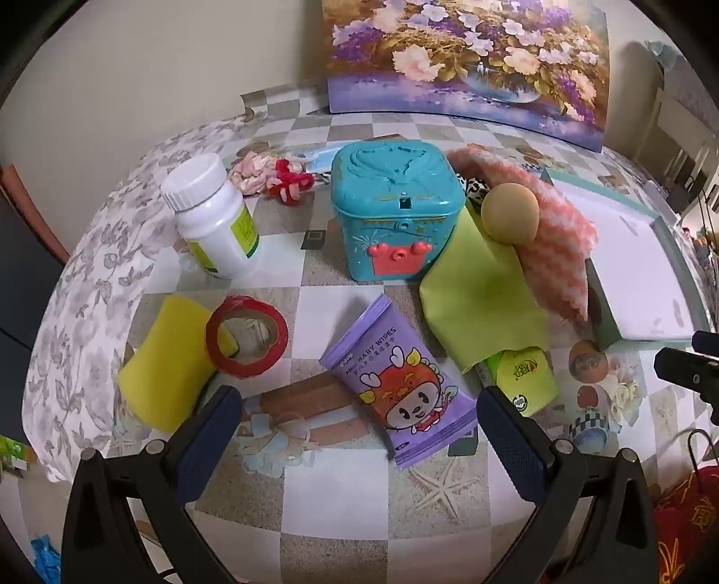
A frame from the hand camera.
Question: camera to the spot at pixel (x=419, y=449) longer than camera to the spot at pixel (x=445, y=305)? Reply YES or NO.
Answer: NO

Question: the camera and the spot at pixel (x=305, y=444) more than 0.3 m apart? Reply YES or NO.
Answer: NO

Question: The spot at pixel (x=465, y=263) further away than the spot at pixel (x=378, y=102)? Reply YES or NO.
Answer: NO

Question: The spot at pixel (x=589, y=294) — depth in m?
Answer: approx. 0.189 m

Question: How far away from the viewer does the spot at pixel (x=221, y=219) sit in m?
Answer: approx. 0.176 m

